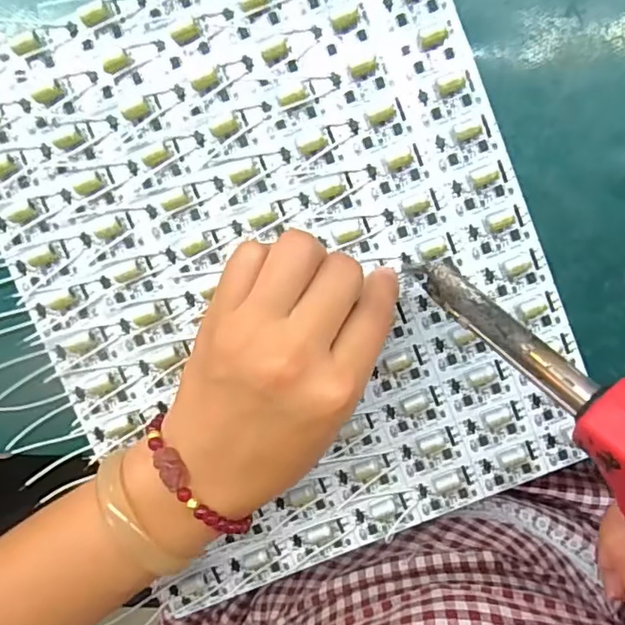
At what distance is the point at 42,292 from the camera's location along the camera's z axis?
0.292m

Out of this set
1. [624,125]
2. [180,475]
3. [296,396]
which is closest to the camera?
[296,396]

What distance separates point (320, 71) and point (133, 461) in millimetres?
197

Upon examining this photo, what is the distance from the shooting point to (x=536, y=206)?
10.85 inches

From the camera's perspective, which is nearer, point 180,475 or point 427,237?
point 180,475

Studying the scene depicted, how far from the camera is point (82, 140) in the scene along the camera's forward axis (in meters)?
0.286

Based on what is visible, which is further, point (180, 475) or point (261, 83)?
point (261, 83)

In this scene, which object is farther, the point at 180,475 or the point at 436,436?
the point at 436,436

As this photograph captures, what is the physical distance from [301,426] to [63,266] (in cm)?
15.6

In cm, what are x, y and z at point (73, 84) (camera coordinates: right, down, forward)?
(-11.1, -10.6, 28.5)

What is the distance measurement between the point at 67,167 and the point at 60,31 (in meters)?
0.061

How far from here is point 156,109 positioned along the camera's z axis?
0.928 feet

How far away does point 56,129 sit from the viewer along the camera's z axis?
0.947 feet

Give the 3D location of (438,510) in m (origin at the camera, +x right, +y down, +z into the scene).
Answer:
(0.066, 0.103, 0.286)

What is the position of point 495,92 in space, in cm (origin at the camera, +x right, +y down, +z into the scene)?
(8.8, -10.4, 27.3)

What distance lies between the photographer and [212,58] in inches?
11.02

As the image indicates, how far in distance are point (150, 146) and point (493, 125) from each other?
0.163 meters

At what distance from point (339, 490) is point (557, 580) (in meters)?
0.156

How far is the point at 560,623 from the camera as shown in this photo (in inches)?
9.57

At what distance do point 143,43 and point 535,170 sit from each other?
0.639 feet

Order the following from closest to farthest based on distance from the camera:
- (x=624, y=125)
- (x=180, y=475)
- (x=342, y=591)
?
1. (x=180, y=475)
2. (x=624, y=125)
3. (x=342, y=591)

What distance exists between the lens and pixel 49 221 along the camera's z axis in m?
0.291

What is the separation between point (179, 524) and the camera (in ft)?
0.780
